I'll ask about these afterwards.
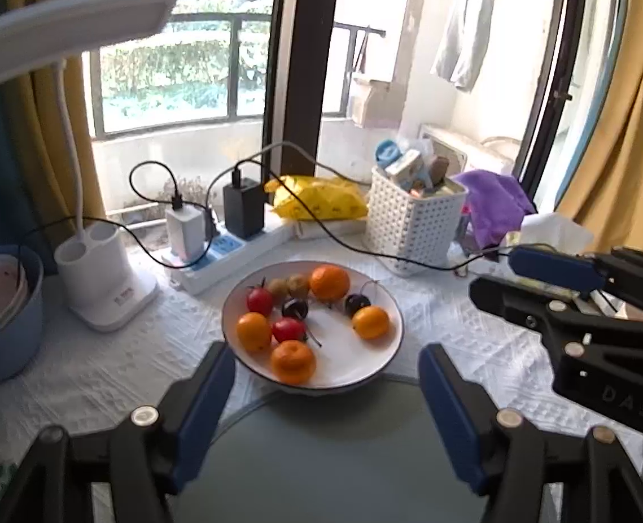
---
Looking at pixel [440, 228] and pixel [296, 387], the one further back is pixel [440, 228].
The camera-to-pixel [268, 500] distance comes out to 208mm.
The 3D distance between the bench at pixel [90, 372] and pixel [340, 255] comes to 342mm.
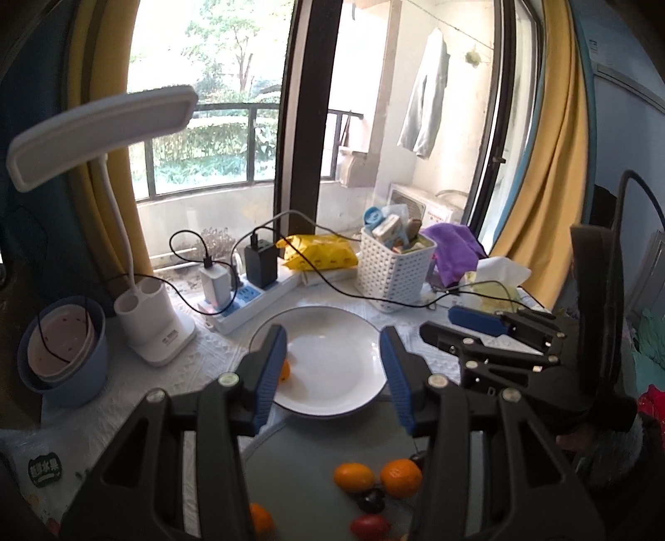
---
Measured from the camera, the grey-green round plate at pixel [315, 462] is 204mm away.
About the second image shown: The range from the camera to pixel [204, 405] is 63mm.
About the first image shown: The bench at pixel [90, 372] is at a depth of 266mm.
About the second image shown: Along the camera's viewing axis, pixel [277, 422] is 240mm out.
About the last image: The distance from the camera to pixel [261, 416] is 73mm.
